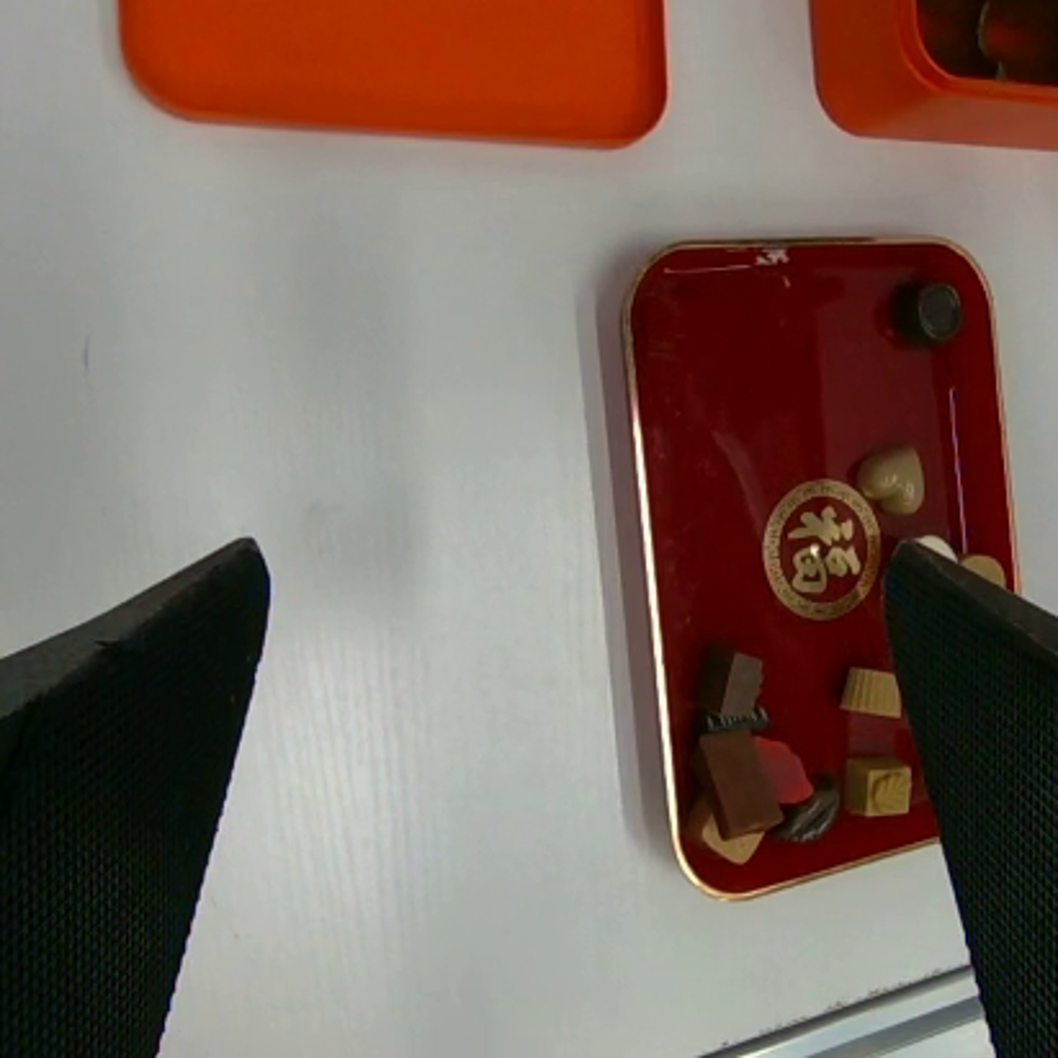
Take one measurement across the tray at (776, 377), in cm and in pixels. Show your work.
Actual size ≈ 24.0 cm
Opposite edges: (799, 239), (858, 862)
Apparent size = √((858 − 799)² + (862 − 239)²) = 626 px
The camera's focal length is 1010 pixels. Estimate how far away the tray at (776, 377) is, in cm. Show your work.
Depth = focal length × actual size / apparent size = 1010 × 24.0 / 626 = 38.7 cm
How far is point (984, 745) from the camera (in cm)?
11.4
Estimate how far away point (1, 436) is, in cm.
29.7
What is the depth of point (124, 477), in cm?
30.9
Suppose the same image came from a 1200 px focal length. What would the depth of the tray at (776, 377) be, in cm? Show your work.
Depth = focal length × actual size / apparent size = 1200 × 24.0 / 626 = 46.0 cm
